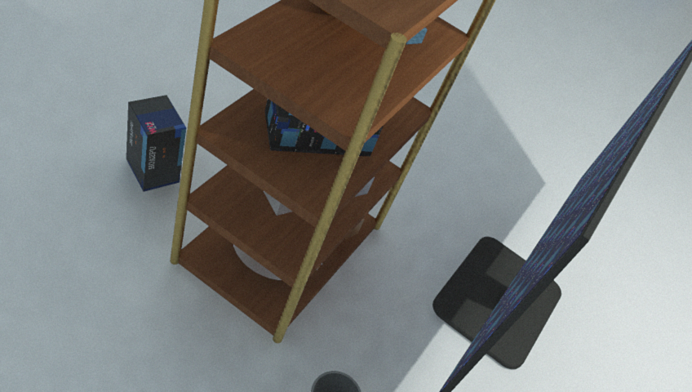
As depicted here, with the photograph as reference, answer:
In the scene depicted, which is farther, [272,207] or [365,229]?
[365,229]

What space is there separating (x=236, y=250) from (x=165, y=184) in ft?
0.59

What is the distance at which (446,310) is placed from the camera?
1.05 meters

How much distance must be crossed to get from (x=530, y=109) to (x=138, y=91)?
85.9 cm

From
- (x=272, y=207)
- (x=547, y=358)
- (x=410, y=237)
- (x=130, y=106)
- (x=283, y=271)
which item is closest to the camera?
(x=283, y=271)

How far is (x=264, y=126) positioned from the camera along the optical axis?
0.82 meters

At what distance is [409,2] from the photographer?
0.60 meters

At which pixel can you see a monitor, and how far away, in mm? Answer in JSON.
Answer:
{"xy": [503, 264], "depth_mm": 1150}

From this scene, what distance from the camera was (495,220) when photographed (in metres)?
1.23

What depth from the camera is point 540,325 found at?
108.4cm

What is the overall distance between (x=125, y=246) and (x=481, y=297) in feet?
1.88

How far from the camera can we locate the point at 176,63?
1.27 m

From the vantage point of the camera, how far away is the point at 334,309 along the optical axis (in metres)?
1.01

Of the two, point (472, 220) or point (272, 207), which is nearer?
point (272, 207)

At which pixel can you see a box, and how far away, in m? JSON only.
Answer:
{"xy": [155, 142], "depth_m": 0.978}

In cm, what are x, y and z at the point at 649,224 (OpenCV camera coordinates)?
(62.7, 5.8, 134.9)

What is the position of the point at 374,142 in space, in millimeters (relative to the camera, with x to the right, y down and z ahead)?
(36, -67, 819)

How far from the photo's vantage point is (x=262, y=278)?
0.99 m

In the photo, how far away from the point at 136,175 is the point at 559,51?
1158 mm
